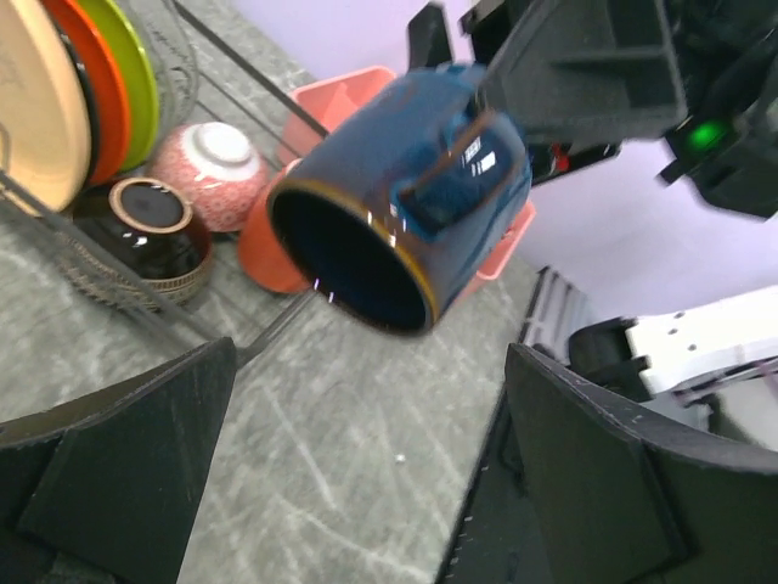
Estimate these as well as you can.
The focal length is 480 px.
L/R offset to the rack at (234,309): 0.135 m to the left
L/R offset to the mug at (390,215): 0.007 m to the right
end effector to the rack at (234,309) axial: 0.181 m
